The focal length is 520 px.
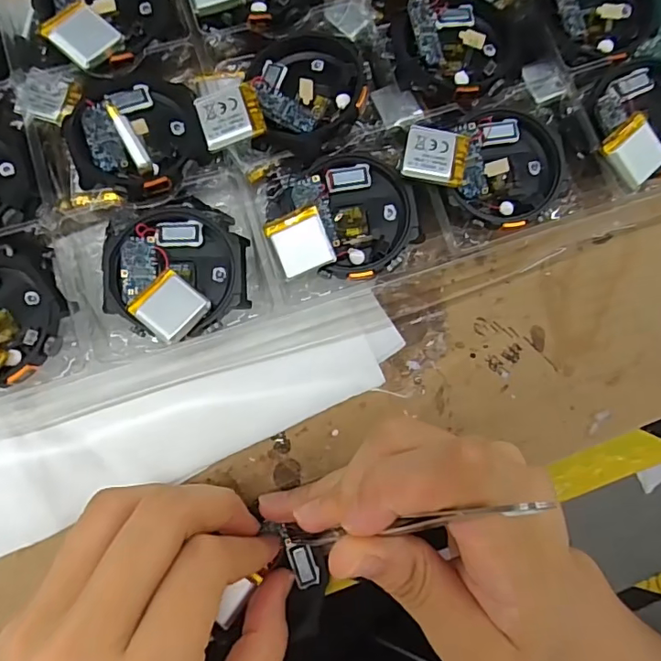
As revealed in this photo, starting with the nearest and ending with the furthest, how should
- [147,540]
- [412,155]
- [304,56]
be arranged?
[147,540]
[412,155]
[304,56]

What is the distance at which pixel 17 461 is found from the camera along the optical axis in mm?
203

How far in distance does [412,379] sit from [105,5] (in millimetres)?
198

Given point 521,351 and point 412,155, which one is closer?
point 412,155

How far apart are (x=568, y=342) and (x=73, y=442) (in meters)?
0.216

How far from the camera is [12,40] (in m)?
0.215

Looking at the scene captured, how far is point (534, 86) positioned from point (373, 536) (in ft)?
0.655

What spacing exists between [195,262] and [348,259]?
6.0 cm

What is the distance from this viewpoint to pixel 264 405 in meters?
0.221

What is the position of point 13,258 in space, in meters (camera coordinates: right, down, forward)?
(-0.119, -0.027, 0.194)

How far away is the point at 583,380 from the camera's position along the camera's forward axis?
0.230 meters

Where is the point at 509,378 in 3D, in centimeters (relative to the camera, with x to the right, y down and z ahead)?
(7.9, 2.1, 22.9)

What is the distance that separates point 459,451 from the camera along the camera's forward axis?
13.3cm

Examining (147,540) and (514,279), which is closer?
(147,540)

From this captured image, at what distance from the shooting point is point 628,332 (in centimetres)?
23.6

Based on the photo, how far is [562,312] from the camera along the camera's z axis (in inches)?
9.24

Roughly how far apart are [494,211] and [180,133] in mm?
133

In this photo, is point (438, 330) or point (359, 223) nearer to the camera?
point (359, 223)

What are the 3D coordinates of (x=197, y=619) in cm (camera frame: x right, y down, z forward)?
(-3.8, 8.2, 14.6)

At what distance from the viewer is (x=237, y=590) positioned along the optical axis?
19.4 cm

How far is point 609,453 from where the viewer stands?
225 millimetres

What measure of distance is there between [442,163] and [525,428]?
0.385 feet

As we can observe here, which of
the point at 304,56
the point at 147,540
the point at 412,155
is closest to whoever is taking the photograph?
the point at 147,540
